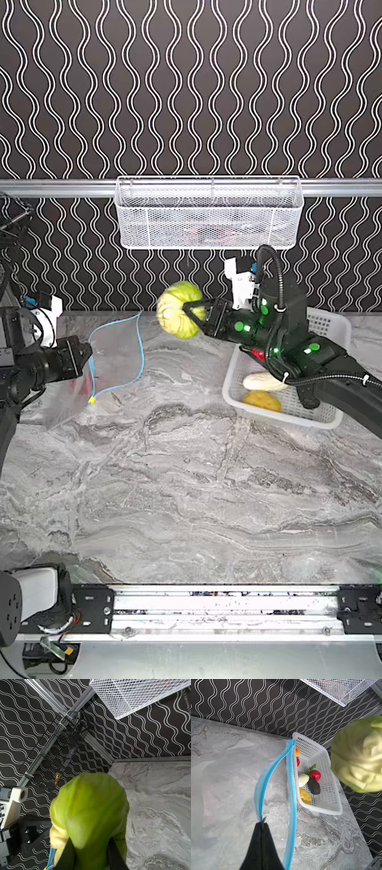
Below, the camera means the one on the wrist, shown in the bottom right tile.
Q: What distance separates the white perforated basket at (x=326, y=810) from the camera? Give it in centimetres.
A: roughly 47.3 centimetres
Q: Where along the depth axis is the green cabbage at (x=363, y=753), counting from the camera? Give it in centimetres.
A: roughly 15.2 centimetres
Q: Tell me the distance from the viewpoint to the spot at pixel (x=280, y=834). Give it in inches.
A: roughly 16.7 inches
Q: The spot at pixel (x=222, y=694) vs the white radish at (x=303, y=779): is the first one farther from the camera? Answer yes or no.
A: no
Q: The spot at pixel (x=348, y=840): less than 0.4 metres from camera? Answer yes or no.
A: no
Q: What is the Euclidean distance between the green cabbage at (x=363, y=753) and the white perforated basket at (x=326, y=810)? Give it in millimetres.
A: roughly 361 millimetres
